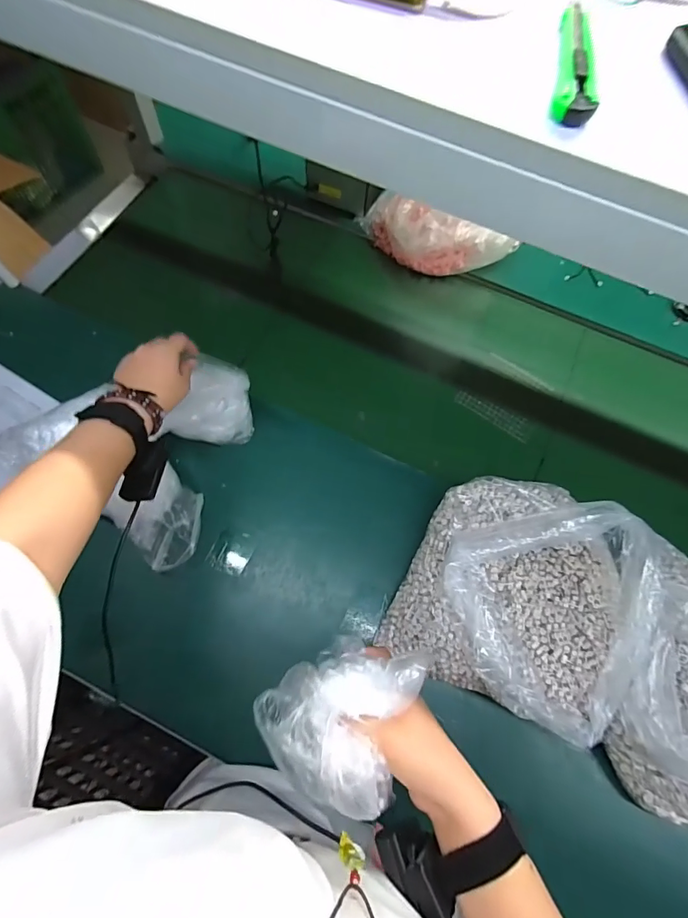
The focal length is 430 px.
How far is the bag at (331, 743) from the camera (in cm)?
32.1
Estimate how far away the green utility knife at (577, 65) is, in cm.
25.0
